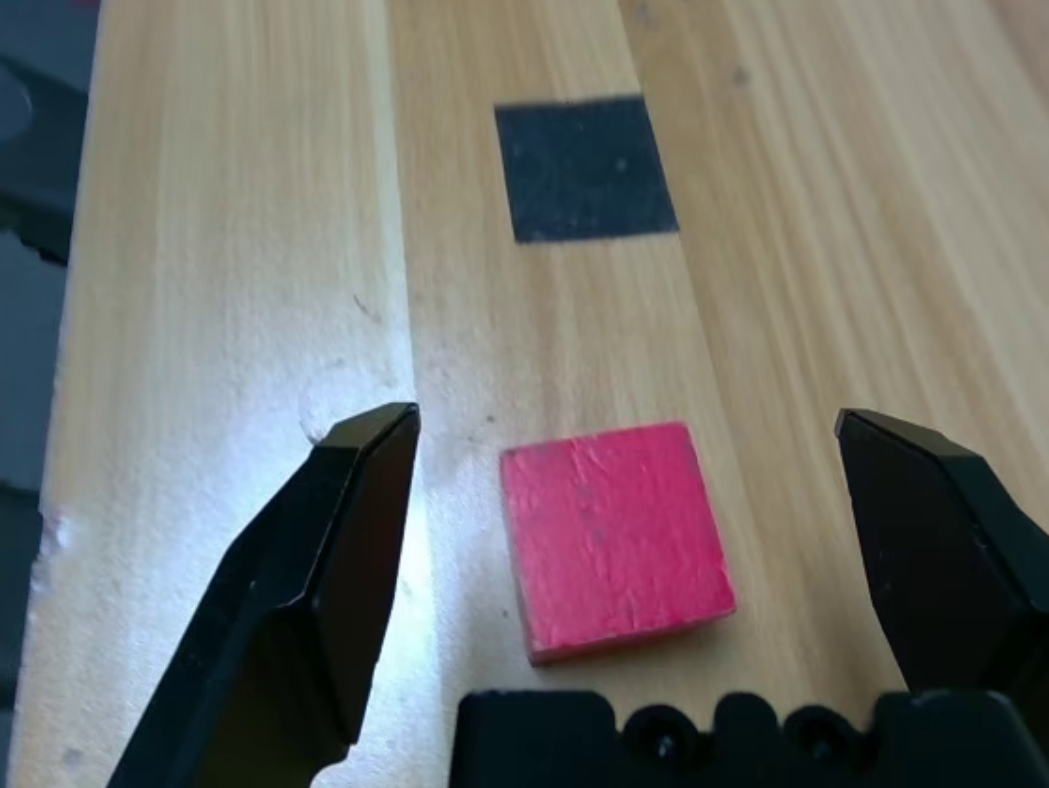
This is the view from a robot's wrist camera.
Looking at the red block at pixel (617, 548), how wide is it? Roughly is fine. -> ~4 cm
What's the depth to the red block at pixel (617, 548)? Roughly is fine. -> ~15 cm
